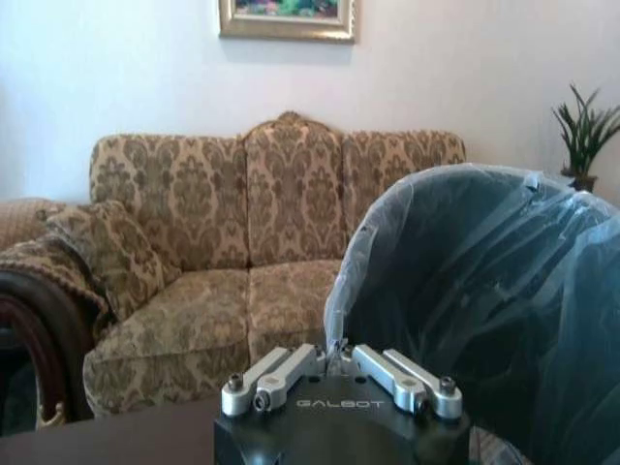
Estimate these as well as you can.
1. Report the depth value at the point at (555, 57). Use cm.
Approximately 224.6 cm.
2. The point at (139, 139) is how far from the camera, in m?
1.589 m.
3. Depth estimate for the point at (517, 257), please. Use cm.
Looks like 26.8 cm.
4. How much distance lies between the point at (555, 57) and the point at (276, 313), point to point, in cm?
It comes to 245.7 cm.
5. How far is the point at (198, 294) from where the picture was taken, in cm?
Somewhere near 133.7 cm.
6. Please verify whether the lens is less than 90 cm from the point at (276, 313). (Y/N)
N.
